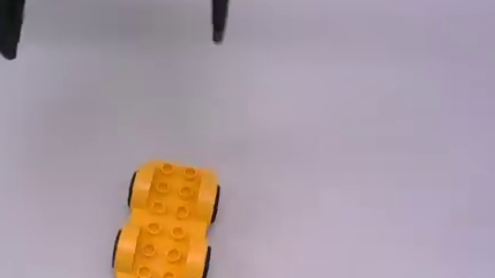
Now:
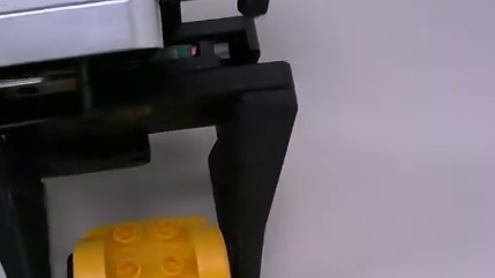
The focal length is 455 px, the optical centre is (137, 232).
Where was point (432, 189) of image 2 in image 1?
[357, 189]
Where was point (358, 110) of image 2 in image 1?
[334, 129]
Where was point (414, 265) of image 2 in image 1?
[325, 227]
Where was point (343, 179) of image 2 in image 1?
[305, 169]
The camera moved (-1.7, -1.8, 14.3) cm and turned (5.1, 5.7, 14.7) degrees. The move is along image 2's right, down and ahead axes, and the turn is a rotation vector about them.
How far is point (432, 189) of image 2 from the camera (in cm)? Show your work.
In image 1: (357, 189)
Lens distortion: small
Without the rotation = (357, 189) rotated by (-5.1, -5.7, -14.7) degrees = (290, 184)
Disparity in x = 290 − 432 = -142 px
Pixels from centre = 290 − 137 = 153 px
Depth = (focal length × move right − pixels from centre × move ahead) ÷ disparity = (455 × (-1.7) − 153 × 14.3) ÷ (-142) = (-773.5 − 2187.9) ÷ (-142) = -2961.4 ÷ (-142) = 20.9 cm
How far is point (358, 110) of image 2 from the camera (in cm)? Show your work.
In image 1: (334, 129)
Lens distortion: small
Without the rotation = (334, 129) rotated by (-5.1, -5.7, -14.7) degrees = (254, 135)
Disparity in x = 254 − 358 = -104 px
Pixels from centre = 254 − 137 = 117 px
Depth = (focal length × move right − pixels from centre × move ahead) ÷ disparity = (455 × (-1.7) − 117 × 14.3) ÷ (-104) = (-773.5 − 1673.1) ÷ (-104) = -2446.6 ÷ (-104) = 23.5 cm
